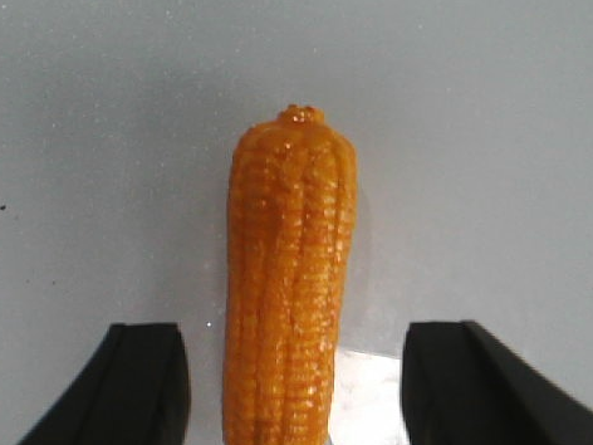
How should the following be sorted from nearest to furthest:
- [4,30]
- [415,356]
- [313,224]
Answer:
[415,356]
[313,224]
[4,30]

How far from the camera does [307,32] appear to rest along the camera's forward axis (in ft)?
0.768

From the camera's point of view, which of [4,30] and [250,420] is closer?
[250,420]

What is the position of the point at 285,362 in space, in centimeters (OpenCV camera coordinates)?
(-0.3, 4.5, 20.0)

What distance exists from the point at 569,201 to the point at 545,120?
0.032 m

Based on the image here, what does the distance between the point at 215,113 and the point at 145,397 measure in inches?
6.26

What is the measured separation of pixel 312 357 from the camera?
0.200 m

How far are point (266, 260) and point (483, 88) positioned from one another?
0.110 metres

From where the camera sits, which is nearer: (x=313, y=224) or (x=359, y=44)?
(x=313, y=224)

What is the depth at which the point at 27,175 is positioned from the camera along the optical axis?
0.235m

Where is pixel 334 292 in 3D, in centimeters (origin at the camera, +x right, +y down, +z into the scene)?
(1.2, 2.2, 20.1)

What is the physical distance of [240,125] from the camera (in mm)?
236

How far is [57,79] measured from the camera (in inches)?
9.16

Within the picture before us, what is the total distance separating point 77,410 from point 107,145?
162mm

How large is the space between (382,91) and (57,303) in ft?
0.489

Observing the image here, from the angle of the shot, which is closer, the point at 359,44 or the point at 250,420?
the point at 250,420

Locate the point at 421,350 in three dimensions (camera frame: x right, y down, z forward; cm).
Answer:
(2.1, 2.2, 10.8)

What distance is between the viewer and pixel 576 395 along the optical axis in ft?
0.804

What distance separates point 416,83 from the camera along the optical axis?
9.30 inches

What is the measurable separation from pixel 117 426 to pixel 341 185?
12.4 centimetres

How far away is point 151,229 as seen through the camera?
0.778ft

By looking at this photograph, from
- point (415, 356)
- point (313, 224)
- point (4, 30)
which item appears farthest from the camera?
point (4, 30)

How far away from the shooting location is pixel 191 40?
23.3cm
